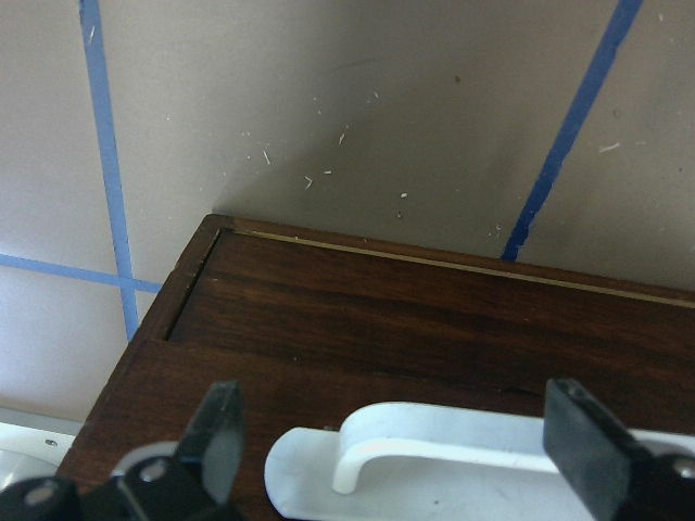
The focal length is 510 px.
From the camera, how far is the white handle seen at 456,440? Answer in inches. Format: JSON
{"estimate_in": 6.4}

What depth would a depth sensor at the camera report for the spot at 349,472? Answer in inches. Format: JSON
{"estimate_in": 6.7}

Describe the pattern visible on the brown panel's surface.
It has a streaky wood-grain pattern.

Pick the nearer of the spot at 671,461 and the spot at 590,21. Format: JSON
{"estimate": "spot at 671,461"}

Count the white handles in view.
There is one white handle.

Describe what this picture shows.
A dark gripper is positioned over a white handle on a dark brown wooden panel, with a greyish surface marked by blue tape and scattered with small pale bits beyond it.

